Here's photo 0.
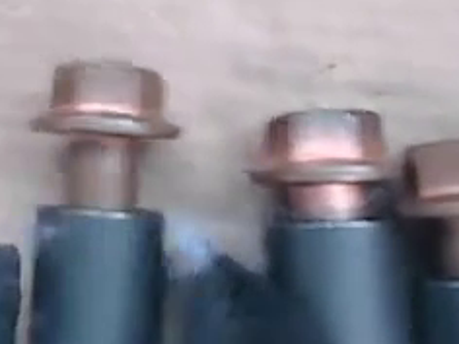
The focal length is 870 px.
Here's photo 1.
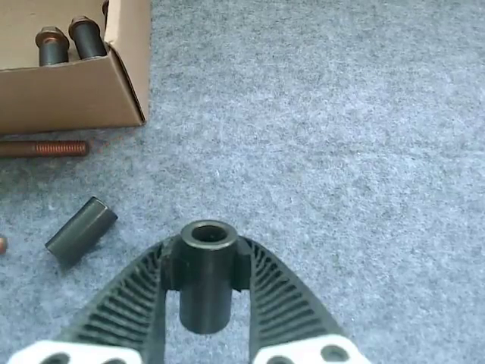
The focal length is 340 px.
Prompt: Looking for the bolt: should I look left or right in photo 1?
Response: Left.

